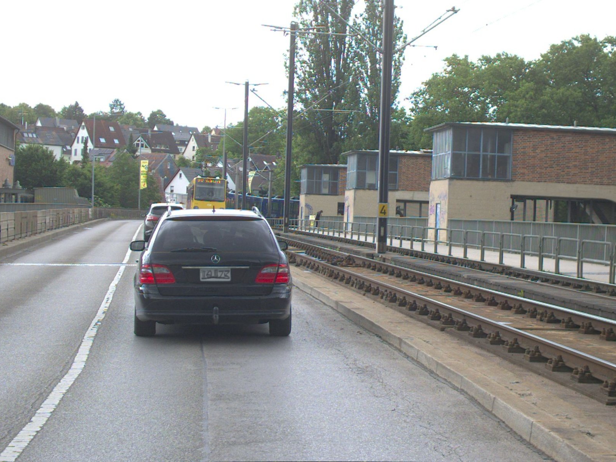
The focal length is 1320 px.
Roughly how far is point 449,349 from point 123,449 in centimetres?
521

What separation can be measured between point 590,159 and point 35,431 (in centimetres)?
5266

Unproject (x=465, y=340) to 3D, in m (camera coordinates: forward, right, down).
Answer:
(14.87, 1.77, 1.22)

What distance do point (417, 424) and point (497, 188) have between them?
50.1 meters

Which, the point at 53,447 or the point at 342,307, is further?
the point at 342,307

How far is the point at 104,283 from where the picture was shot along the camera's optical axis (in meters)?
23.8

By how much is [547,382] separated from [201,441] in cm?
399

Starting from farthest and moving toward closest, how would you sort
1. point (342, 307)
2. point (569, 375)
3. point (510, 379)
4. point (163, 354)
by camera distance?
point (342, 307), point (163, 354), point (569, 375), point (510, 379)

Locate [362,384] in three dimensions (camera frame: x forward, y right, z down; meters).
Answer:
(11.60, 0.48, 1.34)

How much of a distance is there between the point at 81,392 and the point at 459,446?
140 inches

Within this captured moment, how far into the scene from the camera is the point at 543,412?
8.99 meters

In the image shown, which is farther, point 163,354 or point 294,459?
point 163,354

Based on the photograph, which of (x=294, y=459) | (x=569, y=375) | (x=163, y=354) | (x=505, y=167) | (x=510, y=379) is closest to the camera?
(x=294, y=459)

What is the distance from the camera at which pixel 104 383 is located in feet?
37.0

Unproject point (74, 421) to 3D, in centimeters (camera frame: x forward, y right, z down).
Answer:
(920, -163, 132)

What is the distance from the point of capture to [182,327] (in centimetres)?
1397

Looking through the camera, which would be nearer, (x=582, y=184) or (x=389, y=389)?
(x=389, y=389)

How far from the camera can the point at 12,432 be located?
876 centimetres

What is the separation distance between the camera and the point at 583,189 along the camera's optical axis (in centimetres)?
5920

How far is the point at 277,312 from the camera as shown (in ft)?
44.9

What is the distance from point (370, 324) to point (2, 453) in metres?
8.75

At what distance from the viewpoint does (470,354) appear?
12.5 m

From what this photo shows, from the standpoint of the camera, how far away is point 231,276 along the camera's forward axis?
13.6m
